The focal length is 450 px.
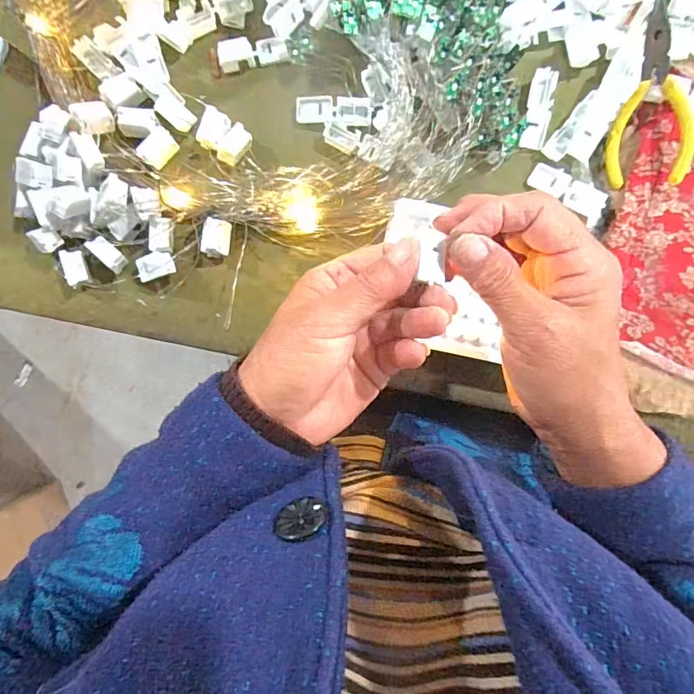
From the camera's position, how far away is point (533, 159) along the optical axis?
0.34m

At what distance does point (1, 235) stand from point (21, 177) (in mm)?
59

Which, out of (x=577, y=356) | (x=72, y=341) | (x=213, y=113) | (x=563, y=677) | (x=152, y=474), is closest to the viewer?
(x=563, y=677)

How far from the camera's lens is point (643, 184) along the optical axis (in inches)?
12.72

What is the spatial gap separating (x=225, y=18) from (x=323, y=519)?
1.160 ft

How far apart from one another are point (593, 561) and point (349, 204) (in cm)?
25.9

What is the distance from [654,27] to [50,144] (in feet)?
1.39

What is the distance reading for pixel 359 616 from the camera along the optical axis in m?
0.22

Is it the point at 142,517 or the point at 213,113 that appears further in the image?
the point at 213,113

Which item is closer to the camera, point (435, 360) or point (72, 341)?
point (435, 360)

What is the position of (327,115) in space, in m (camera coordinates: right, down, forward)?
(-0.014, -0.171, 0.333)

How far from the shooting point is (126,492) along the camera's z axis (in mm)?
237

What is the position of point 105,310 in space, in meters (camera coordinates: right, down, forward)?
(-0.182, -0.027, 0.341)

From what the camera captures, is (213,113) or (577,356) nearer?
(577,356)

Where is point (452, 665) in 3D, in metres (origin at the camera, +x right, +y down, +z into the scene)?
(0.045, 0.137, 0.194)

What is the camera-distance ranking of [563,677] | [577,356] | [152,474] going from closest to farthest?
1. [563,677]
2. [577,356]
3. [152,474]

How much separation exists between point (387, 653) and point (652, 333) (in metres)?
0.28

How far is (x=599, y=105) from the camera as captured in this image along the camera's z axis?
1.065 ft

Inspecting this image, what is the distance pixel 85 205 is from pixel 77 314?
0.08 m

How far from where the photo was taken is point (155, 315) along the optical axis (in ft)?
1.11

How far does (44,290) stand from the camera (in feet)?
1.12

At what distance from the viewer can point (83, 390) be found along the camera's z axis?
104.8 centimetres

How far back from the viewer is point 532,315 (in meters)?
0.20
